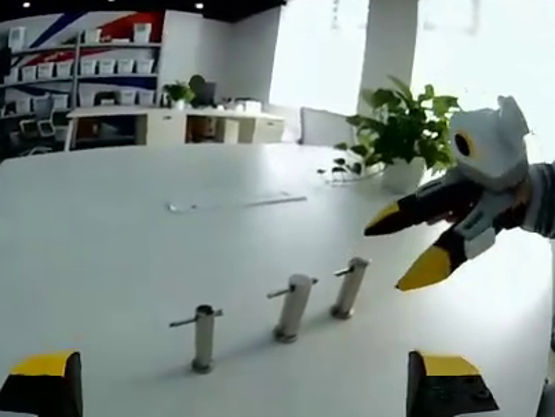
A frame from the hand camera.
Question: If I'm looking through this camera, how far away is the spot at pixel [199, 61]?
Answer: about 483 centimeters

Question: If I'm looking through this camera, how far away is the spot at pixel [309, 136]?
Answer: about 173 centimeters

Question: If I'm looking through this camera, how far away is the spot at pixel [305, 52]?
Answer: about 370 centimeters

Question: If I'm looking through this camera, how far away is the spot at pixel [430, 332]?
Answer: about 28 centimeters

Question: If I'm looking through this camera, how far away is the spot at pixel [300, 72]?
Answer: about 382 centimeters

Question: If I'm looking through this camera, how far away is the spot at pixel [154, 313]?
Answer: about 25 centimeters

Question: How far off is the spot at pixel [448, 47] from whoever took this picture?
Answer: about 210 centimeters

